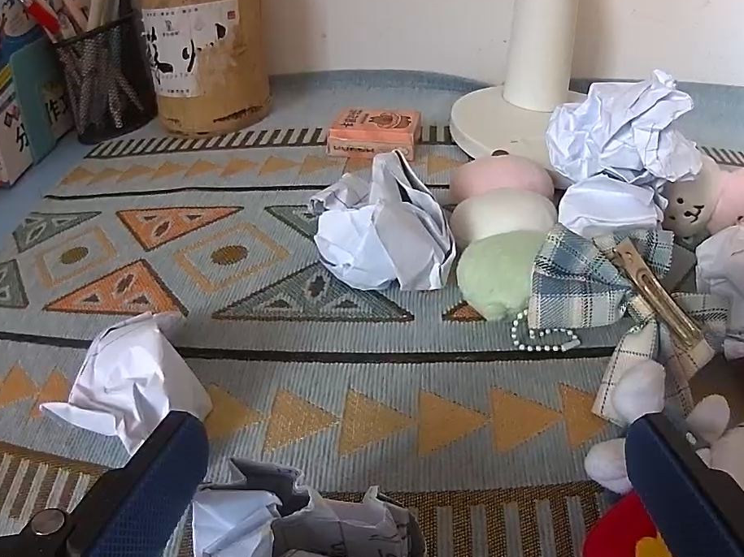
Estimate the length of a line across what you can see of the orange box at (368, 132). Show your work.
True size ≈ 5.8 cm
Edge pixels: (328, 130), (418, 135)
Size in the image = √((418 - 328)² + (135 - 130)²) = 90 px
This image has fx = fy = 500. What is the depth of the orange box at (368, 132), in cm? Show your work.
Distance = focal length × true size / size in the image = 500 × 5.8 / 90 = 32.2 cm
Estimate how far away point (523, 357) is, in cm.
19.4
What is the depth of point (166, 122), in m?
0.35
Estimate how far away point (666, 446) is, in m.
0.09
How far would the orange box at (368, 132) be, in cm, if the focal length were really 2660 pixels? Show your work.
Distance = focal length × true size / size in the image = 2660 × 5.8 / 90 = 171.4 cm
